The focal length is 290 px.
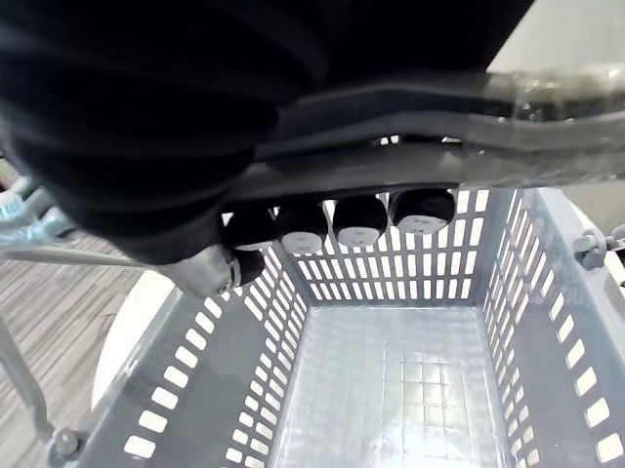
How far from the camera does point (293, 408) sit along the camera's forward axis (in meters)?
0.31

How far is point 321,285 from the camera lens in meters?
0.34

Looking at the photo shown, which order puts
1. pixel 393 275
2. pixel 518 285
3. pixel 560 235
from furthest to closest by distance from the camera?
1. pixel 393 275
2. pixel 518 285
3. pixel 560 235

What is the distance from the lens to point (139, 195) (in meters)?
0.06

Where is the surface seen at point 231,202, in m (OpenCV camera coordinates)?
(-0.021, -0.012, 0.085)

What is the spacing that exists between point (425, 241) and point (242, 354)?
7.50 inches

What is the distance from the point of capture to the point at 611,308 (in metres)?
0.11

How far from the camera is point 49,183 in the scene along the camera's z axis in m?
0.06

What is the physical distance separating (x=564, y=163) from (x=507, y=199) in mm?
179

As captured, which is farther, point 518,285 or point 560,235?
point 518,285

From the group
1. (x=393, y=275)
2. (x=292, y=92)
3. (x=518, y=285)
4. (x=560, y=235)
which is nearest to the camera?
(x=292, y=92)

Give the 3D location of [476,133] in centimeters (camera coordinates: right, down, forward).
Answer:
(3.8, -2.5, 6.7)

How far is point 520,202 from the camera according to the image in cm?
20.0

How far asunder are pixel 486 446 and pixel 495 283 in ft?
0.45

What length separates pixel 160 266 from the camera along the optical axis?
87 millimetres

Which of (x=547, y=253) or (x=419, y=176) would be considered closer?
(x=419, y=176)

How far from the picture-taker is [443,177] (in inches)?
2.88

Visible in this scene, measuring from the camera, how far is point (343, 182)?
78mm

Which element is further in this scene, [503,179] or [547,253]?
[547,253]

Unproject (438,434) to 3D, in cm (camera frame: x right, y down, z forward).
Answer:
(12.2, 17.3, 27.1)

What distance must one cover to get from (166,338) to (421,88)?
0.612ft

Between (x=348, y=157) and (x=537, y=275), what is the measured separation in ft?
0.54
